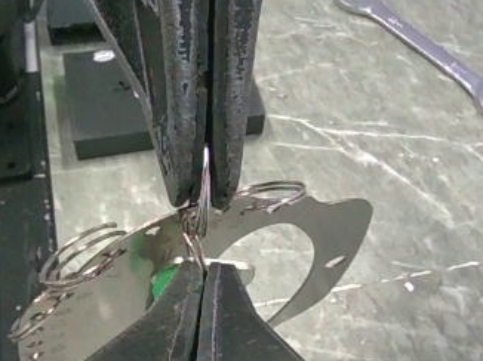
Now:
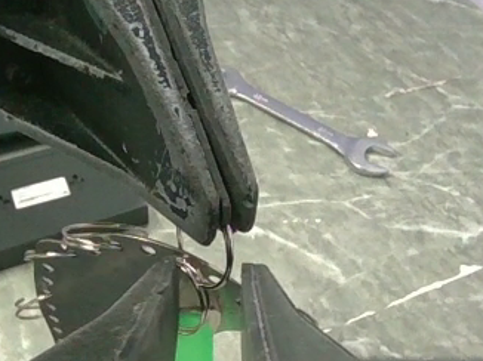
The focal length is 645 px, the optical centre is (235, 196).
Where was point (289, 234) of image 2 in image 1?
[403, 168]
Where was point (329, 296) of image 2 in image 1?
[434, 239]
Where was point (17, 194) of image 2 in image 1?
hidden
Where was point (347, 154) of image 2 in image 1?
[477, 96]
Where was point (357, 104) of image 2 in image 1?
out of view
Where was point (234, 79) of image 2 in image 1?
out of view
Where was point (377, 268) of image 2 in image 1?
out of view
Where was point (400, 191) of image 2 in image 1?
out of view
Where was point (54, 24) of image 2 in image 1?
moved
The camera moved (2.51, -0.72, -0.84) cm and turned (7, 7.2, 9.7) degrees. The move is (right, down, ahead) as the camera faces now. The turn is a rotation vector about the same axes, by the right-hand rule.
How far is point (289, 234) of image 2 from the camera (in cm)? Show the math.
Match in image 1: (403, 168)
Lens distortion: small
With the camera's turn undone = (403, 168) rotated by (-7, -7.2, -9.7) degrees = (319, 226)
Parallax in x = 319 − 289 = 30 px
Pixels from centre = 319 − 235 = 84 px
Depth = (focal length × move right − pixels from centre × move ahead) / parallax = (645 × 2.51 − 84 × (-0.84)) / 30 = (1618.95 − (-70.56)) / 30 = 1689.51 / 30 = 56.3 cm
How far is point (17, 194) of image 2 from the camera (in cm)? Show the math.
Match in image 1: hidden, so can't triangulate
Depth by eye ≈ 54.7 cm
